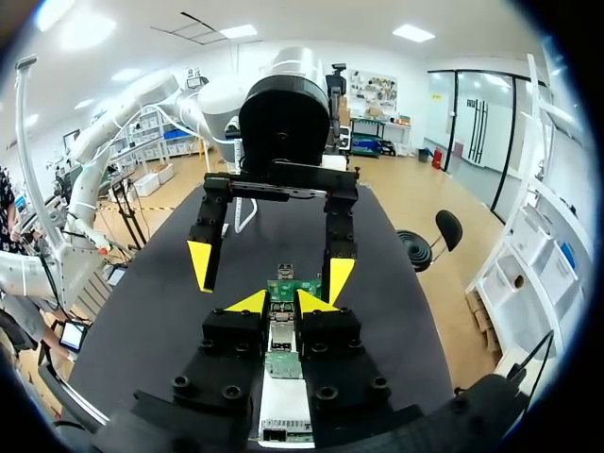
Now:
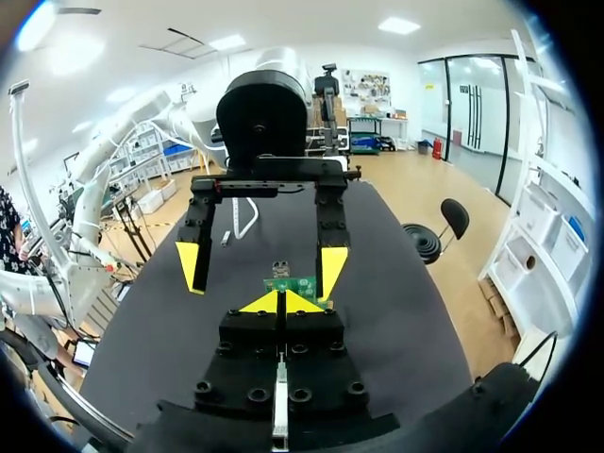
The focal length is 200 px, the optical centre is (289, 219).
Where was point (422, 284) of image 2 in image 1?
[413, 294]
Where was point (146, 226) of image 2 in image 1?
[141, 208]
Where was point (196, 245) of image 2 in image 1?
[209, 246]
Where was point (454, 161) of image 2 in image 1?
[453, 173]
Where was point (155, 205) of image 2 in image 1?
[151, 188]
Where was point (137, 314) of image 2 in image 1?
[131, 303]
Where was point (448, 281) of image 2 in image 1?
[436, 291]
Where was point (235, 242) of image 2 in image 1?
[234, 235]
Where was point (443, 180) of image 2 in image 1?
[440, 190]
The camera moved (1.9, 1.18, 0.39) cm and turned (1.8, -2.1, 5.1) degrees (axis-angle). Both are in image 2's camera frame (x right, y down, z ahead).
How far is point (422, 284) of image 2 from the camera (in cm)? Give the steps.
Match in image 1: (413, 294)
Lens distortion: too large to triangulate
Depth by eye ≈ 30.1 cm
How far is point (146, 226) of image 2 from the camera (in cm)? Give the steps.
Match in image 1: (141, 208)
Lens distortion: too large to triangulate
Depth by eye ≈ 225.0 cm
